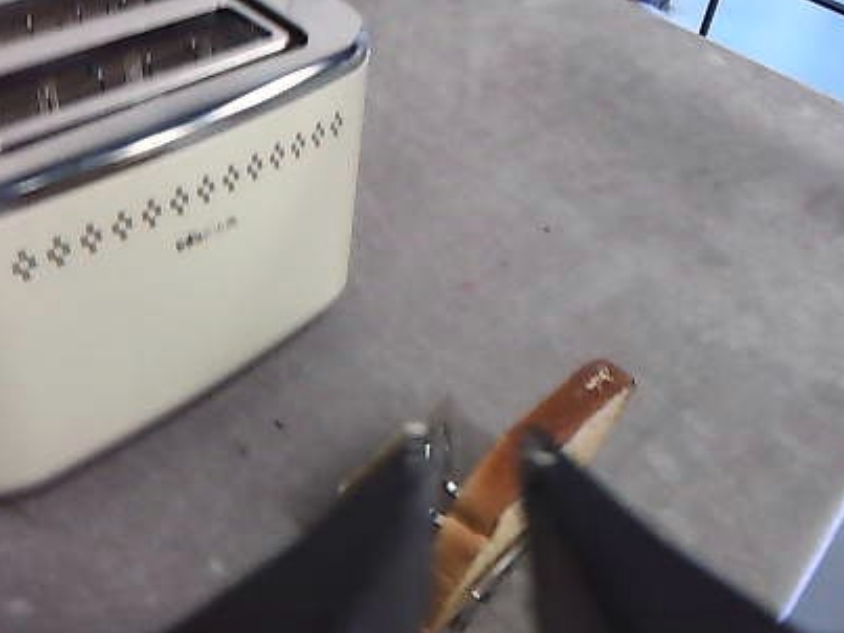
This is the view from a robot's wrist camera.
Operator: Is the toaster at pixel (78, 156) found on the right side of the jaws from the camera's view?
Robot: no
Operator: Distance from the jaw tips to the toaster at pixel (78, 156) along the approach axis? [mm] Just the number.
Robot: 231
